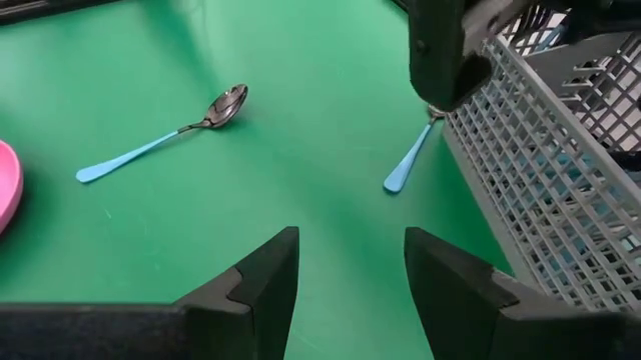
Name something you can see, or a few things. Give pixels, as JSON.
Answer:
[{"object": "grey mesh basket", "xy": [561, 150]}]

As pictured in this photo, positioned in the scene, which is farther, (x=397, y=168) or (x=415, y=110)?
(x=415, y=110)

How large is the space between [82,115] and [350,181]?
0.340m

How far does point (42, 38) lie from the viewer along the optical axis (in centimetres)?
50.1

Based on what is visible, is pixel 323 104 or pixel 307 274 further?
pixel 323 104

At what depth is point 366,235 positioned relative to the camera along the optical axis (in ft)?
0.944

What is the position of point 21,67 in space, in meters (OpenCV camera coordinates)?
(-0.428, -0.163, 0.458)

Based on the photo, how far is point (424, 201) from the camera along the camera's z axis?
1.006ft

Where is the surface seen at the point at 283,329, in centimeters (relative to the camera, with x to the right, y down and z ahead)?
(-1.0, 3.8, 8.4)

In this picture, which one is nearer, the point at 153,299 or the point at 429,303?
the point at 429,303

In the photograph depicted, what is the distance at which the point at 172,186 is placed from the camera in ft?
1.074

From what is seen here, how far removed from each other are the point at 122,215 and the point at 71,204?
0.059m

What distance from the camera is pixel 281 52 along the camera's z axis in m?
0.457

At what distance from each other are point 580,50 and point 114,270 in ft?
1.322

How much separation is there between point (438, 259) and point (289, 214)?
230 millimetres

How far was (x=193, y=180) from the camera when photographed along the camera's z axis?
1.085 ft

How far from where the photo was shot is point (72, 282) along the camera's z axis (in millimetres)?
272

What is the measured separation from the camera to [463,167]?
0.319 m
